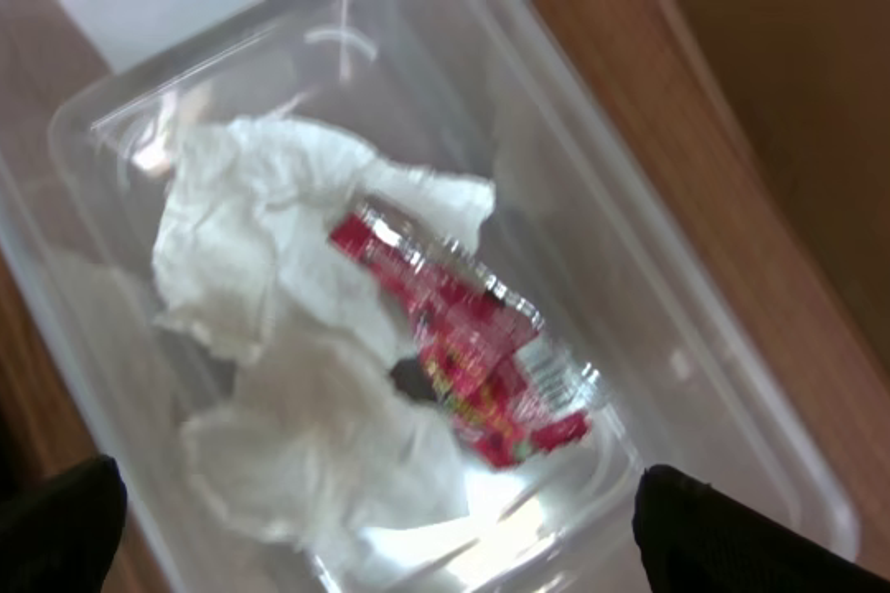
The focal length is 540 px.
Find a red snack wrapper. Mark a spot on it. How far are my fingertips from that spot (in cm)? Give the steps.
Where the fingertips would meet: pixel (377, 487), depth ≈ 9.5 cm
Red snack wrapper: pixel (515, 387), depth ≈ 22.3 cm
Forward = object depth - fingertip depth = 22.3 - 9.5 = 12.8 cm
Right of the fingertips ≈ 5.6 cm
Down from the fingertips ≈ 0.4 cm
Straight-line distance = √(forward² + right² + down²) = √(12.8² + 5.6² + 0.4²) = 14.0 cm
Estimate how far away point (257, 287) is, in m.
0.256
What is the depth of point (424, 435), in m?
0.256
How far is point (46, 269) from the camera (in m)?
0.274
